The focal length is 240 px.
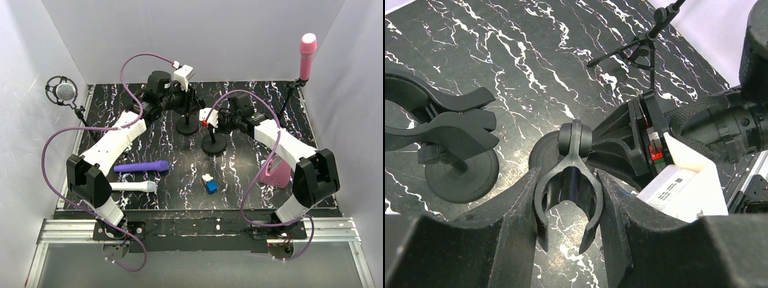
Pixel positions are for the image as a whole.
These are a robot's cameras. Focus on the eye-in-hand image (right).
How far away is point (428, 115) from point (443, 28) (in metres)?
0.35

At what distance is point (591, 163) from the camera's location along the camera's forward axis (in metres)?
0.28

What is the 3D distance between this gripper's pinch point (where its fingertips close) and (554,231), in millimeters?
278

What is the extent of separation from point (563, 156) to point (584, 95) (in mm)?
356

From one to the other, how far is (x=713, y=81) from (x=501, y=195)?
64.9 centimetres

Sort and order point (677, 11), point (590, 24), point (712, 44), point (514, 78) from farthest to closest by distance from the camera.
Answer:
point (712, 44) → point (590, 24) → point (514, 78) → point (677, 11)

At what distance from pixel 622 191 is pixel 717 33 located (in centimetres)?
63.4

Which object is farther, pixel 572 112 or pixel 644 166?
pixel 572 112

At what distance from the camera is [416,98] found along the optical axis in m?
0.16

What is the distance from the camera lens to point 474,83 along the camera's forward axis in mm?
422

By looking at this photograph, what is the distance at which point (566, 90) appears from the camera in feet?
1.54

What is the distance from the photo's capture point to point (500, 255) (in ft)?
0.20

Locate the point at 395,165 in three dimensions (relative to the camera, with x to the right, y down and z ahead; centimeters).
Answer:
(-27.2, 3.0, 35.7)

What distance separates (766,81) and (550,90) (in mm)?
367

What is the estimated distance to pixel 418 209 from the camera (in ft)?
1.15

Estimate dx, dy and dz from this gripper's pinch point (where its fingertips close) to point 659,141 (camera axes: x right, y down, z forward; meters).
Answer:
(0.064, -0.021, 0.018)

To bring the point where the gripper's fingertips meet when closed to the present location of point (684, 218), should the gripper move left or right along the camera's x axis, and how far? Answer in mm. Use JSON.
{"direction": "right", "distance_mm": 58}

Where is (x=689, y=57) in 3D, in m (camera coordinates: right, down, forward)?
(0.295, -0.221, 0.584)

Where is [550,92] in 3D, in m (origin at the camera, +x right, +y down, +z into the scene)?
(-0.042, -0.103, 0.457)

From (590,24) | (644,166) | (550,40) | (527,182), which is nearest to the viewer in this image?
(527,182)

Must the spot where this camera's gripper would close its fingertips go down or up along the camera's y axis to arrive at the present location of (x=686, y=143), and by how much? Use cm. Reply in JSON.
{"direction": "up", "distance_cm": 2.0}

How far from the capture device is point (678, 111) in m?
0.20

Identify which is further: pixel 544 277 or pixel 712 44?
pixel 712 44

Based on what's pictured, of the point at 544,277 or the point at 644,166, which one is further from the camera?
the point at 544,277

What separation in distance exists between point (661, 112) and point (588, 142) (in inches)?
3.54

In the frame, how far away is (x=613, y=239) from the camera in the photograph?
8.4 centimetres

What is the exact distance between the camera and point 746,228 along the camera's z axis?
0.109 feet
